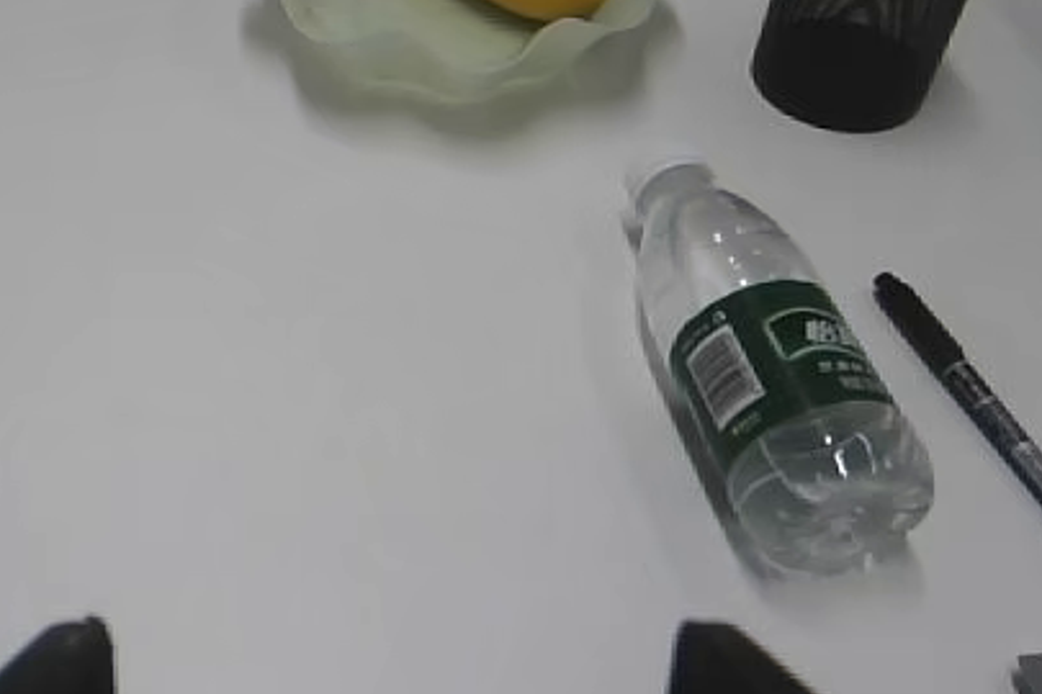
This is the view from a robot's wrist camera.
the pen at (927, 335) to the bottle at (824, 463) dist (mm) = 123
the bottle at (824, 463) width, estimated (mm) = 57
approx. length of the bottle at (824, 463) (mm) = 165
